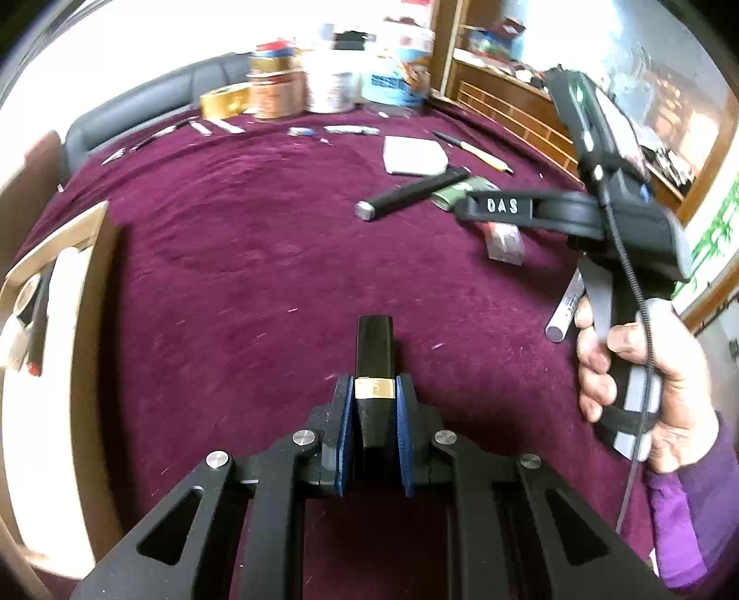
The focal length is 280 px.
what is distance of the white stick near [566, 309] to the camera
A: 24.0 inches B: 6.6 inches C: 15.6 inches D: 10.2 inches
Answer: B: 6.6 inches
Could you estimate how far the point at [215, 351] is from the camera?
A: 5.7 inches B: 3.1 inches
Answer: A: 5.7 inches
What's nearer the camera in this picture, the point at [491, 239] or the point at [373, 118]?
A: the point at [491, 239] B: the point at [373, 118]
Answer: A: the point at [491, 239]
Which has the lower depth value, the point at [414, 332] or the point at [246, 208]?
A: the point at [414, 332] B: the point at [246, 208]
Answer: A: the point at [414, 332]
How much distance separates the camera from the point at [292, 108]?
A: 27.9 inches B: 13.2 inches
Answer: B: 13.2 inches
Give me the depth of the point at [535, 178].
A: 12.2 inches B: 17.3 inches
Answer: A: 12.2 inches
